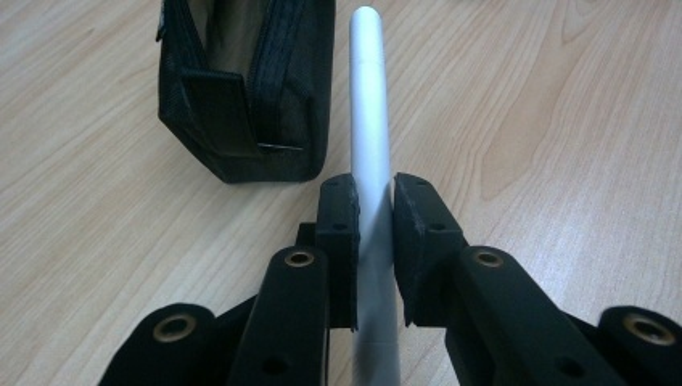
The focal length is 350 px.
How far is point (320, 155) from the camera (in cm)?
16.6
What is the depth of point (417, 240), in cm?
7.9
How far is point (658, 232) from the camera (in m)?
0.161
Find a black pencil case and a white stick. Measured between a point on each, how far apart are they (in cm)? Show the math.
Black pencil case: at (225, 105), depth ≈ 10.9 cm
White stick: at (375, 369), depth ≈ 9.2 cm
Difference in the image plane ≈ 8.6 cm
Depth difference = 10.9 − 9.2 = 1.7 cm
Distance = √(difference in the image plane² + depth difference²) = √(8.6² + 1.7²) = 8.8 cm
